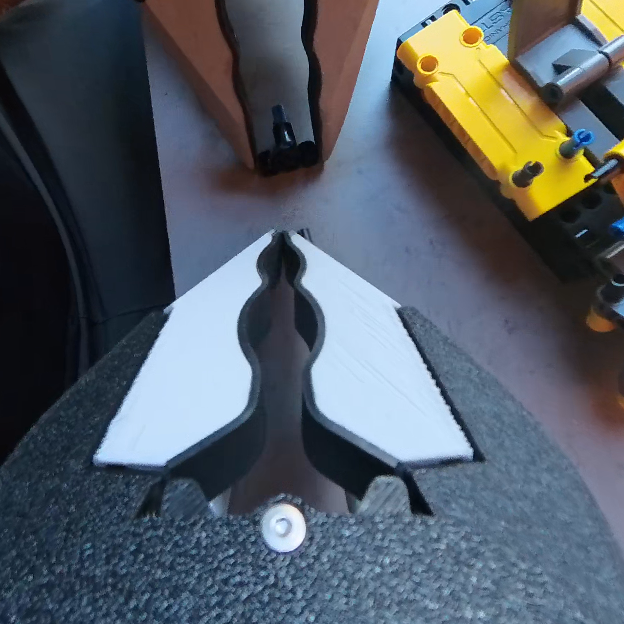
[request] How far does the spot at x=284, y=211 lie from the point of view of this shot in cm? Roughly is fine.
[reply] Depth: 15 centimetres.
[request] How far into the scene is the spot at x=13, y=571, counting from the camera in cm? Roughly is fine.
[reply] 5 centimetres.
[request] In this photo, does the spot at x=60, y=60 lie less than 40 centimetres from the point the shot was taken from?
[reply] Yes
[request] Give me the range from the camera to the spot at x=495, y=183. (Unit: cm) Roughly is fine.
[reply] Maybe 14 centimetres.
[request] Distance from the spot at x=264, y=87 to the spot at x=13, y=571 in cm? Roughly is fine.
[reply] Just about 17 centimetres.
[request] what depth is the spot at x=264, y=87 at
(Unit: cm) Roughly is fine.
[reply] 16 centimetres or so.
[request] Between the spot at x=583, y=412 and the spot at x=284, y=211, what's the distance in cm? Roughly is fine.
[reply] I'd say 13 centimetres.
